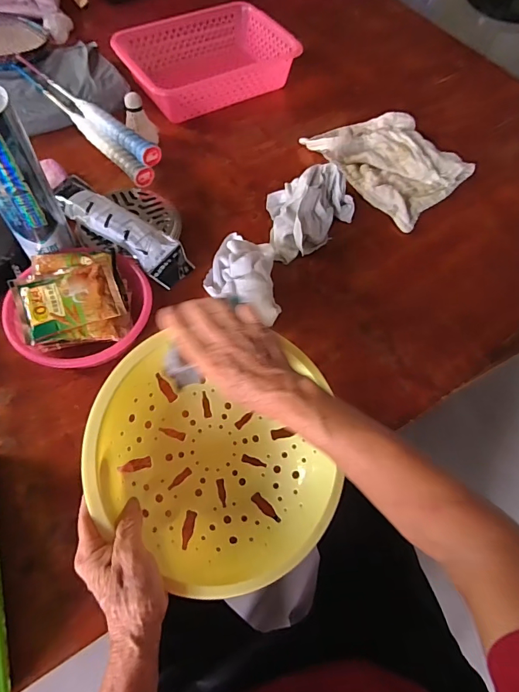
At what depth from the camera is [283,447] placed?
0.474 m

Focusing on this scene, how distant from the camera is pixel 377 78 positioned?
2.895 ft

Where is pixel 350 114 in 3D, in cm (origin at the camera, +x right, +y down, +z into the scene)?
(17.0, -43.6, 78.1)

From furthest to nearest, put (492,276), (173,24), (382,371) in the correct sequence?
(173,24), (492,276), (382,371)

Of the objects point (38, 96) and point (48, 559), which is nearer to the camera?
point (48, 559)

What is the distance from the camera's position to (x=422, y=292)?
0.597 m

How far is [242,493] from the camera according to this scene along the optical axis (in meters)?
0.457

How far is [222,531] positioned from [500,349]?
43.0 centimetres

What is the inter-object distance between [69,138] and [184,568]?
711mm

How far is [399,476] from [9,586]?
390 millimetres

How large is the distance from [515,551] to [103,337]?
1.460 feet

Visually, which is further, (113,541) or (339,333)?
(339,333)

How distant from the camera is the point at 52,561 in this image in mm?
417

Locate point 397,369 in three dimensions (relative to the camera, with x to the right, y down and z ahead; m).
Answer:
(0.179, 0.031, 0.537)

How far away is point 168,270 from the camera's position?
53.4cm

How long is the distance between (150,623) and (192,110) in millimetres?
773

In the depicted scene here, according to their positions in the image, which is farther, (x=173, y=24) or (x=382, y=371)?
(x=173, y=24)

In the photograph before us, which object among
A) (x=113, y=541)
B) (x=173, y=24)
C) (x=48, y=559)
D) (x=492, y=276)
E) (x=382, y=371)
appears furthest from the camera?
(x=173, y=24)

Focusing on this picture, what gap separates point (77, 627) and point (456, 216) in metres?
0.738

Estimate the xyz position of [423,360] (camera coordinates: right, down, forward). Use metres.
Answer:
(0.213, 0.019, 0.538)

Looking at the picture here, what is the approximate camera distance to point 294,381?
1.208ft

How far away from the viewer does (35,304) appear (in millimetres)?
484

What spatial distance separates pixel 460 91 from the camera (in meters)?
0.828
